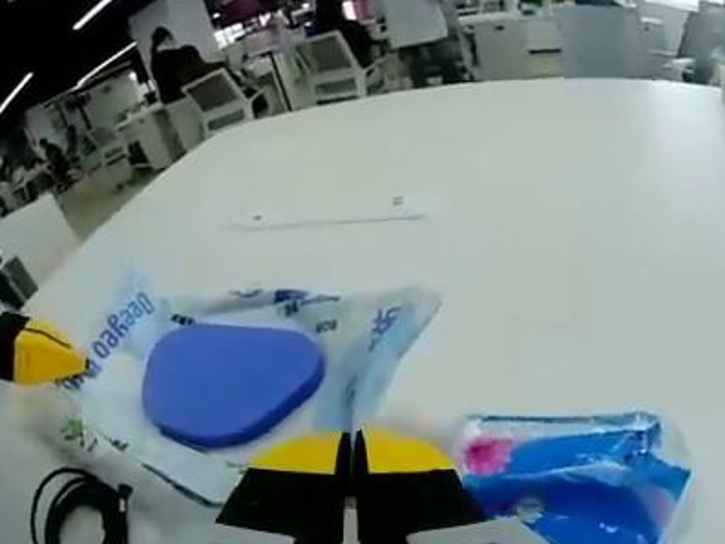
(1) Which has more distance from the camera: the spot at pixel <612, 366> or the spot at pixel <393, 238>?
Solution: the spot at pixel <393, 238>
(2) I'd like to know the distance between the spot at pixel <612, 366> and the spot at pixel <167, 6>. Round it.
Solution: 626 centimetres
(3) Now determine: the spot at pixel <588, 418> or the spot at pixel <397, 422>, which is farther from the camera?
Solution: the spot at pixel <397, 422>
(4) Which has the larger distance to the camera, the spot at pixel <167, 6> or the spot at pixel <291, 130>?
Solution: the spot at pixel <167, 6>
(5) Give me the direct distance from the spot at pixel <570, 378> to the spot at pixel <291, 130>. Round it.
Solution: 80 centimetres
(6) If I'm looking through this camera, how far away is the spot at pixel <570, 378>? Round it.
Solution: 22 centimetres
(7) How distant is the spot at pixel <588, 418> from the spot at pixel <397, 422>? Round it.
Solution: 12 centimetres
